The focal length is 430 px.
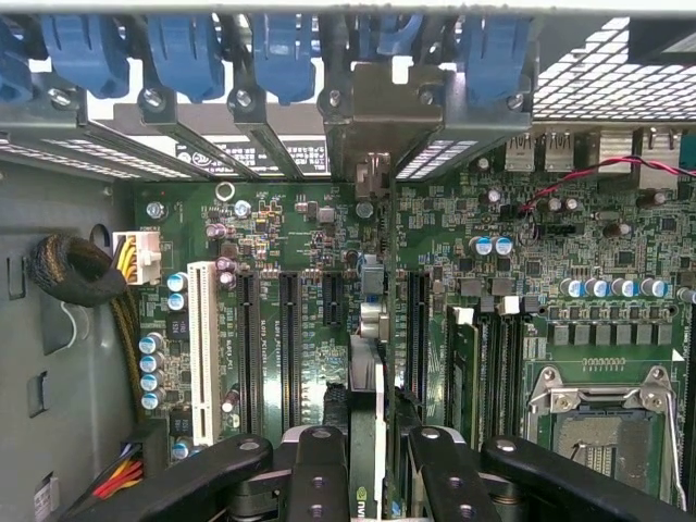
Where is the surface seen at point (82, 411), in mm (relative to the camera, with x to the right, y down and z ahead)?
(-110, 60, 175)

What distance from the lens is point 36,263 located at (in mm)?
143

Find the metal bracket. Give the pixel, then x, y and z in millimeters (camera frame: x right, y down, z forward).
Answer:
[376,120], at (6, -32, 93)

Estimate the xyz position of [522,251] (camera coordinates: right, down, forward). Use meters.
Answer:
(0.086, -0.007, 0.209)

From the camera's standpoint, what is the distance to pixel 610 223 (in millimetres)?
209

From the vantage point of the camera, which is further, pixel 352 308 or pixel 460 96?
pixel 352 308

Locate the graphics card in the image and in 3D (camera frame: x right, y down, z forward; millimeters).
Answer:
(368, 408), at (6, 43, 129)

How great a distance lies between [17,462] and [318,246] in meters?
0.139

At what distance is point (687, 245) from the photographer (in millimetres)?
210

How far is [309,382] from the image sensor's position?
0.212 meters

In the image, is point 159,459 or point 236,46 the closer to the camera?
point 236,46

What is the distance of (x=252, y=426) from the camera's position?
213mm

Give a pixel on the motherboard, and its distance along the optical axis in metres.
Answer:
(325, 293), 0.208 metres

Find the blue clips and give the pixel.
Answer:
(184, 49)

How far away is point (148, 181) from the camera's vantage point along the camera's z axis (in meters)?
0.201

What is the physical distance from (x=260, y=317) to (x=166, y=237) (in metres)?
0.059

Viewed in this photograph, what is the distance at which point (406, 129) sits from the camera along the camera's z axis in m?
0.099

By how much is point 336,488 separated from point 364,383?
0.176 feet

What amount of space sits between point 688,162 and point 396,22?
0.643 feet

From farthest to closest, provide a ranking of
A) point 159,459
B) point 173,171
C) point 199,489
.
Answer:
point 159,459
point 173,171
point 199,489

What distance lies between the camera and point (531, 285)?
0.689 feet
